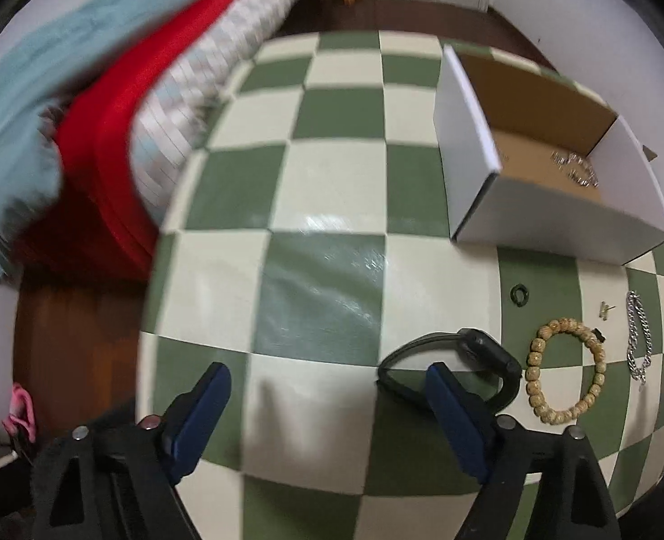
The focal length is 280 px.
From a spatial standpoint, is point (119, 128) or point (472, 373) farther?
point (119, 128)

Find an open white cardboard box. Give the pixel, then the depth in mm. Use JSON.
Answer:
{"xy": [546, 220], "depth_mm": 114}

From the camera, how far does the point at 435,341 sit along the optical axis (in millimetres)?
142

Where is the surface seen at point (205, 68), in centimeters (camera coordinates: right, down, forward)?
(-16.6, -27.2, 26.8)

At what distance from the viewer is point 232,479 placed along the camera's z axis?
0.415ft

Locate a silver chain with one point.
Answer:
(636, 337)

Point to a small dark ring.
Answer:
(518,293)

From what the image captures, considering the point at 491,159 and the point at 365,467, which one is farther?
the point at 365,467

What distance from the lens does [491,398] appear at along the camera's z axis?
0.121 m

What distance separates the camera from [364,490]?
11.9cm

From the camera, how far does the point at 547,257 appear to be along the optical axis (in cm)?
14.8

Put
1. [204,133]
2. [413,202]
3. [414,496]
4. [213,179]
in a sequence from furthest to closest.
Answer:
[204,133] → [213,179] → [413,202] → [414,496]

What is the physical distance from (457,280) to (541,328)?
2.56 inches

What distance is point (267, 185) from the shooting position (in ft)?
0.614

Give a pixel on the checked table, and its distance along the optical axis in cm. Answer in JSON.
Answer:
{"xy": [325, 292], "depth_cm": 15.8}

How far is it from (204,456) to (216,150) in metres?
0.234

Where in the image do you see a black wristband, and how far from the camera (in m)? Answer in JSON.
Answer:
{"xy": [482, 347], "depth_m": 0.114}

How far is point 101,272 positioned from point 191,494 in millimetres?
528

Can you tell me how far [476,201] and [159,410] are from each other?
0.749 feet

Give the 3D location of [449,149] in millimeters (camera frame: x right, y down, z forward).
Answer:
(75, -78, 154)

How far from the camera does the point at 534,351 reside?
12.7cm

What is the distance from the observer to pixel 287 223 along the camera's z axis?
0.575 ft

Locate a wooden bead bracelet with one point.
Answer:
(564,374)
